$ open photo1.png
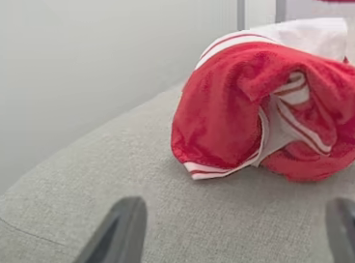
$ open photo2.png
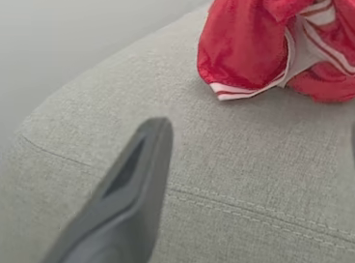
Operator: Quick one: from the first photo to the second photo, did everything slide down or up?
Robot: up
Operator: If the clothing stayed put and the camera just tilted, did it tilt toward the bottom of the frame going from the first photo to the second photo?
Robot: yes
